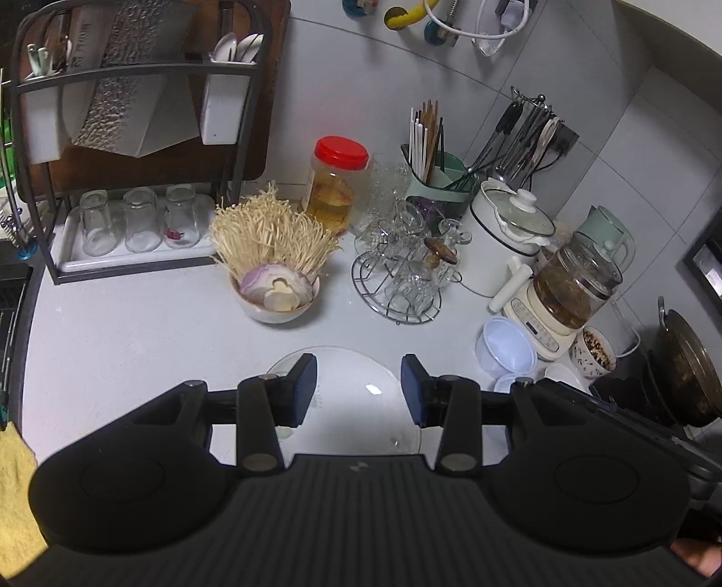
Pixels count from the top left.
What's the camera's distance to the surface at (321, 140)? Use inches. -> 20.9 inches
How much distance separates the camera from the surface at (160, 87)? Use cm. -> 26.8 centimetres
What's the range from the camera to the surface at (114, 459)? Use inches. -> 2.0 inches
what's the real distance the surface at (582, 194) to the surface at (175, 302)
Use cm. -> 129.5 centimetres
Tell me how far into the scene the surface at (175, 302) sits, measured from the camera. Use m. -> 0.414 metres
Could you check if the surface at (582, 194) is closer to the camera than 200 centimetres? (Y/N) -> Y
